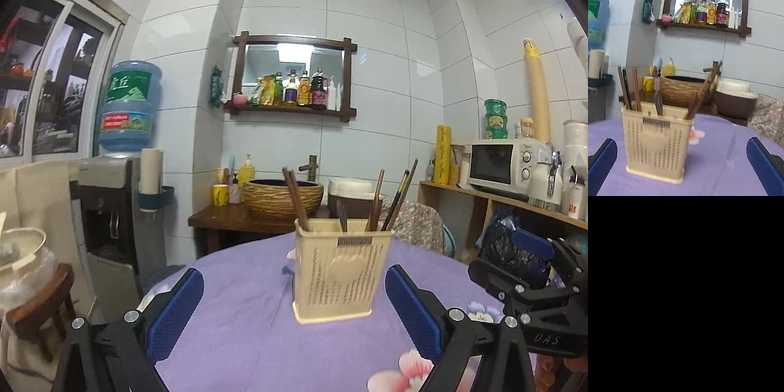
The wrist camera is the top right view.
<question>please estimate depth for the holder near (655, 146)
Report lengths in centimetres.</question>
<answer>30.7</answer>
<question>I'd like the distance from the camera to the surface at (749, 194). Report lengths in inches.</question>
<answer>11.6</answer>
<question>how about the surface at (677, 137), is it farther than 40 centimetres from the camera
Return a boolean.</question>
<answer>false</answer>
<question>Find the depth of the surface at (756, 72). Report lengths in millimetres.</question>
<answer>1193</answer>
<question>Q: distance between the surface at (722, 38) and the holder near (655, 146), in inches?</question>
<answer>44.1</answer>
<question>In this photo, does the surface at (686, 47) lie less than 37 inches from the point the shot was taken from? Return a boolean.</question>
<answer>false</answer>
